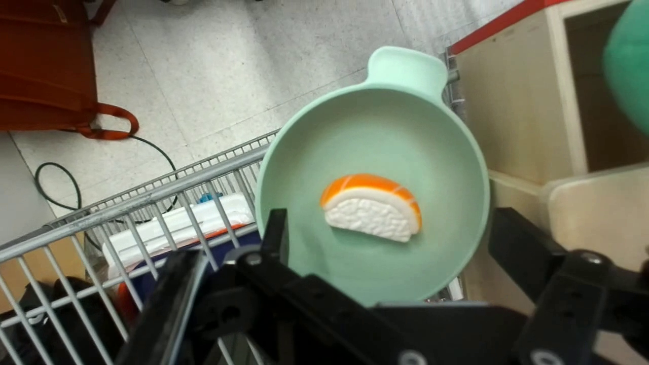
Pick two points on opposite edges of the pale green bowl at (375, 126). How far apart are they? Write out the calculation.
Real size ≈ 11.4 cm
Edge pixels: (314, 100), (454, 278)
Apparent size = √((454 − 314)² + (278 − 100)²) = 226 px
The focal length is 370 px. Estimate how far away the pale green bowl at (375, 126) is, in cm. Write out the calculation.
Depth = focal length × real size / apparent size = 370 × 11.4 / 226 = 18.7 cm
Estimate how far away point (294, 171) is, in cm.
20.8
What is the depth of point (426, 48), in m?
0.905
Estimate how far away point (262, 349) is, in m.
0.111
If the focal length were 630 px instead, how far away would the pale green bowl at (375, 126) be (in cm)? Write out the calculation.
Depth = focal length × real size / apparent size = 630 × 11.4 / 226 = 31.8 cm
